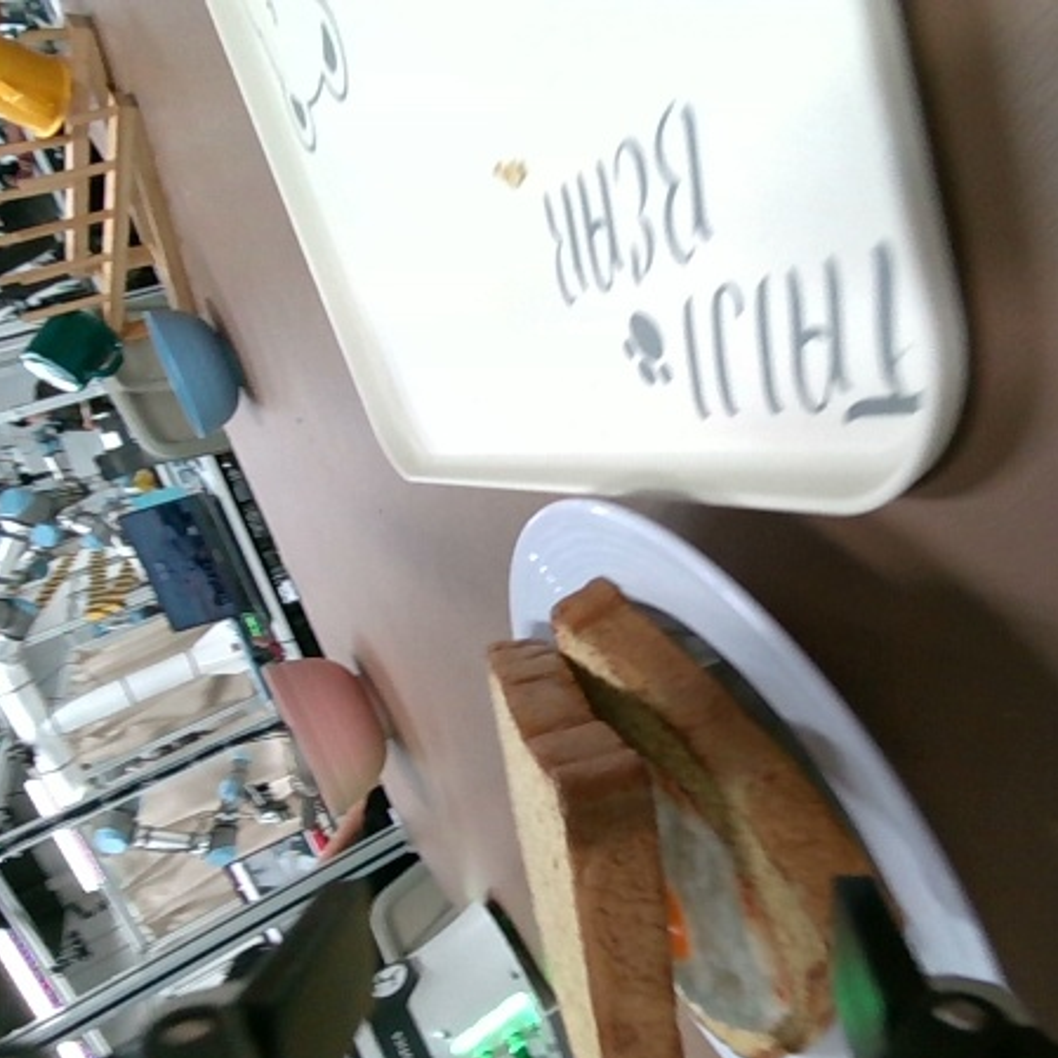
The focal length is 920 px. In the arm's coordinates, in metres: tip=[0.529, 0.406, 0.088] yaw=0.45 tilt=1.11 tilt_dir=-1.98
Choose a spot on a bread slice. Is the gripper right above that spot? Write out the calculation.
Bread slice: at (722, 771)
Going straight down, the gripper lands at: (836, 757)
Error right in the image ~ -0.021 m
Error up in the image ~ -0.021 m
Image right, in the arm's axes = (cos(yaw), sin(yaw)) = (cos(0.45), sin(0.45)) = (0.900, 0.435)
Image up, in the arm's axes = (-sin(yaw), cos(yaw)) = (-0.435, 0.900)
Move = error right * image right + error up * image up = -0.021 * (0.900, 0.435) + (-0.021) * (-0.435, 0.900) = (-0.010, -0.028) m
New position = tip + move = (0.529, 0.406) + (-0.010, -0.028) = (0.519, 0.378) m
Distance to move = sqrt((-0.010)**2 + (-0.028)**2) = 0.030 m
Lined up (within 0.02 m)? 0.030 >= 0.02, so no
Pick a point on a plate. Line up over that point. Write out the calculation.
Plate: at (576, 540)
Going straight down, the gripper lands at: (836, 757)
Error right in the image ~ -0.095 m
Error up in the image ~ -0.006 m (as if seen from straight overhead; perspective puts the point's pixel above the landing spot)
Image right, in the arm's axes = (cos(yaw), sin(yaw)) = (cos(0.45), sin(0.45)) = (0.900, 0.435)
Image up, in the arm's axes = (-sin(yaw), cos(yaw)) = (-0.435, 0.900)
Move = error right * image right + error up * image up = -0.095 * (0.900, 0.435) + (-0.006) * (-0.435, 0.900) = (-0.083, -0.047) m
New position = tip + move = (0.529, 0.406) + (-0.083, -0.047) = (0.446, 0.359) m
Distance to move = sqrt((-0.083)**2 + (-0.047)**2) = 0.095 m
Already lined up (within 0.02 m)? 0.095 >= 0.02, so no
